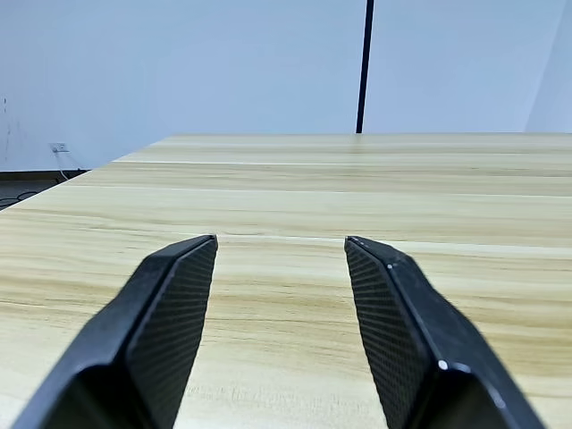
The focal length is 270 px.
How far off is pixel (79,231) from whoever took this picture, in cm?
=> 30.2 centimeters
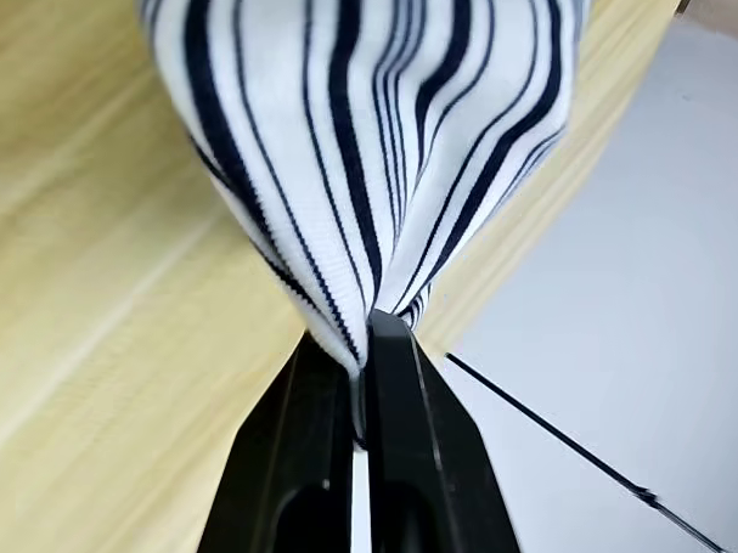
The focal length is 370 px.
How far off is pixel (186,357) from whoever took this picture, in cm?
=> 16.3 centimeters
